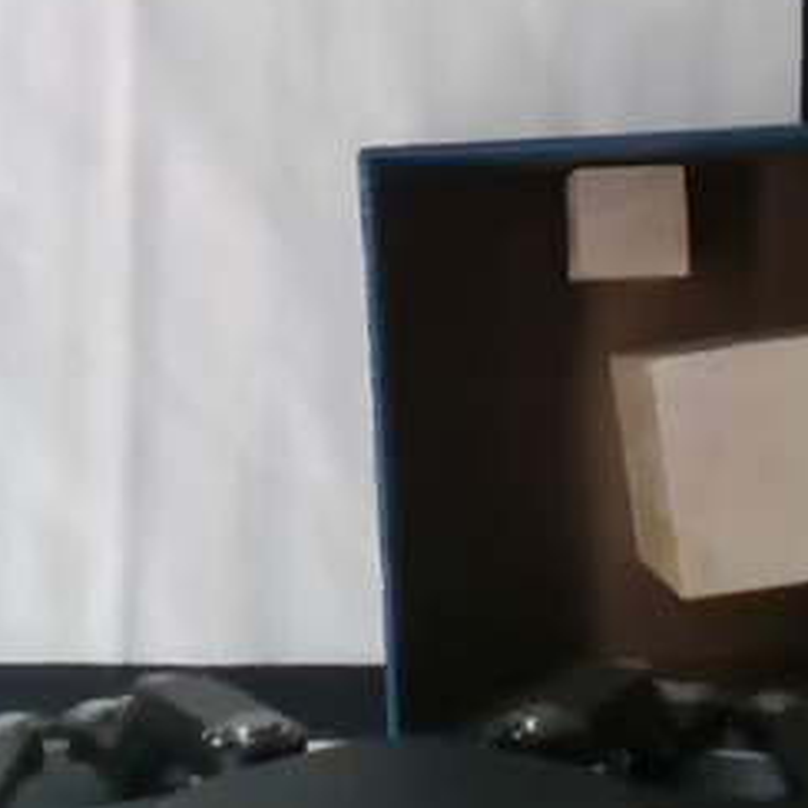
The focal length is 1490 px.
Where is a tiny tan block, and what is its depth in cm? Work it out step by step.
Position in the image: (630, 197)
Edge pixels: (571, 223), (687, 223)
Size in pixels = 687 - 571 = 116 px
Real size: about 3.1 cm
Depth = focal length * real size / size in pixels = 1490 * 3.1 / 116 = 39.8 cm
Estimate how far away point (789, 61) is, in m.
0.434
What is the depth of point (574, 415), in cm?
42.6
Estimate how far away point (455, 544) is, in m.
0.422
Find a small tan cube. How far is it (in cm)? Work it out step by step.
Position in the image: (756, 415)
Edge pixels: (747, 341), (779, 584)
Size in pixels = sqrt((779 - 747)^2 + (584 - 341)^2) = 245 px
Real size: about 6.0 cm
Depth = focal length * real size / size in pixels = 1490 * 6.0 / 245 = 36.5 cm
